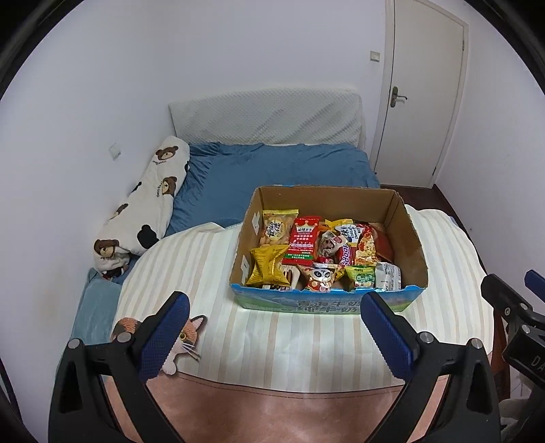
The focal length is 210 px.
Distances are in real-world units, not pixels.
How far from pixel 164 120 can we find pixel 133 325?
154.3 centimetres

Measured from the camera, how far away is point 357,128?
4.651 ft

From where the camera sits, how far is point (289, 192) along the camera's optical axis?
467mm

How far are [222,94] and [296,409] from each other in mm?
1721

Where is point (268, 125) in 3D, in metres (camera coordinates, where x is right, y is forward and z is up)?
(-0.044, 1.446, 0.802)

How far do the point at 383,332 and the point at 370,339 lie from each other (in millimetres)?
317

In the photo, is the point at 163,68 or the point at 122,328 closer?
the point at 122,328

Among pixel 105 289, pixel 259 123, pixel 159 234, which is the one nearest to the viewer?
pixel 105 289

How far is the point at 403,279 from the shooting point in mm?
358

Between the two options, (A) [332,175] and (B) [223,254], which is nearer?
(B) [223,254]

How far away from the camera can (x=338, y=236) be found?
431mm

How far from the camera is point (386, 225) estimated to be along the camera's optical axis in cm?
47.2

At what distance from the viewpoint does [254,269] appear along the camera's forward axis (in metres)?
0.404

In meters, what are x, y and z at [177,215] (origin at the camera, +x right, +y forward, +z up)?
(-0.529, 1.064, 0.082)

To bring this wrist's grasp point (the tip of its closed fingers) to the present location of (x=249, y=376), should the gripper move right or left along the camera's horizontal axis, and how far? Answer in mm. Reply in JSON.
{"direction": "left", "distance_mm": 43}

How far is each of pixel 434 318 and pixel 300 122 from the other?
1496 mm

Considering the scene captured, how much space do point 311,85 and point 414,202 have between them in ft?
4.835

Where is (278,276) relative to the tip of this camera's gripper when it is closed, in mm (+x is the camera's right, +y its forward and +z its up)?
(8, 239, -47)

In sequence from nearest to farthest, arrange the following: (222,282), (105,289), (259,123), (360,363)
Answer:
1. (360,363)
2. (222,282)
3. (105,289)
4. (259,123)

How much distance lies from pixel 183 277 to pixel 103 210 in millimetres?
812

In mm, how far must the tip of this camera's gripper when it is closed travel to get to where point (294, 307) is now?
244

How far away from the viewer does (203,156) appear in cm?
143.9

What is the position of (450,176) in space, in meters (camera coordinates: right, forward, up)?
(1.842, 1.550, 0.569)

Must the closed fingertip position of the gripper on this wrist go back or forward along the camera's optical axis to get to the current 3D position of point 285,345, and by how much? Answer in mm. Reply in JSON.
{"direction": "forward", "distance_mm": 205}

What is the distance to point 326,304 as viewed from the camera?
0.325 m

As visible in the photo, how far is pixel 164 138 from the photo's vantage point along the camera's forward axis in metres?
1.348

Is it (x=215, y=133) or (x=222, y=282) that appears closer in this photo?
(x=222, y=282)
